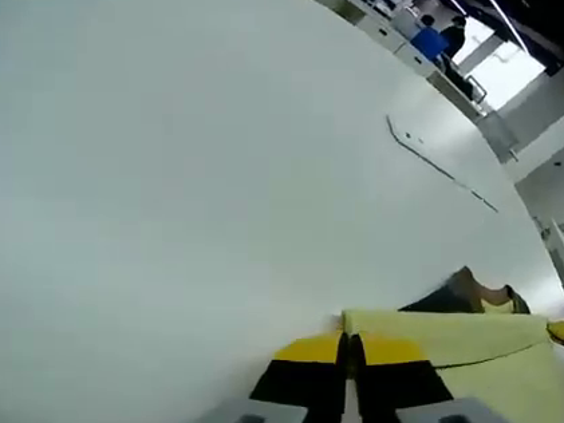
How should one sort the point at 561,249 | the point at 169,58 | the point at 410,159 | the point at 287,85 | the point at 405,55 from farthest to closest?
the point at 405,55 → the point at 561,249 → the point at 410,159 → the point at 287,85 → the point at 169,58

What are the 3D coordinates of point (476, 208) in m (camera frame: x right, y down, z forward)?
(0.279, -0.006, 0.341)

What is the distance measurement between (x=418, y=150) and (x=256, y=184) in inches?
10.09

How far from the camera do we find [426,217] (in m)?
0.238

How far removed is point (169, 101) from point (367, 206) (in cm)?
15.5

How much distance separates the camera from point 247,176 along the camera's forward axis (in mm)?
158

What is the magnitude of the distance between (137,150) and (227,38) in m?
0.183

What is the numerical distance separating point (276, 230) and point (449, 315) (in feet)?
0.387

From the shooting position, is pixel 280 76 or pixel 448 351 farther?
pixel 280 76

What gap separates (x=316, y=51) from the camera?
34.9cm

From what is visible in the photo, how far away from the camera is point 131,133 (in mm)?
133

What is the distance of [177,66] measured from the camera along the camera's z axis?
0.183 metres

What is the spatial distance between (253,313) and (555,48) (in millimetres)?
5591

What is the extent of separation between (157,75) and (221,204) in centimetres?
11.0

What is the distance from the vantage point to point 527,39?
3.061 m

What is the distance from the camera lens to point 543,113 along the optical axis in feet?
8.377

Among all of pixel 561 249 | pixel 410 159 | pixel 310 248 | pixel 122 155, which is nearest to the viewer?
pixel 122 155

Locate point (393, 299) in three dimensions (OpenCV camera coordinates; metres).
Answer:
(0.066, 0.054, 0.157)

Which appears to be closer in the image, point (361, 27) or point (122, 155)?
point (122, 155)

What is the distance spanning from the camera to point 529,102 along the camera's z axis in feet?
9.105

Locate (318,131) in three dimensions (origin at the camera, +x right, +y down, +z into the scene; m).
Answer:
(0.028, -0.065, 0.223)

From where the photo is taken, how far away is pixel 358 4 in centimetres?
174.0

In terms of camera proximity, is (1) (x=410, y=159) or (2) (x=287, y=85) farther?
(1) (x=410, y=159)
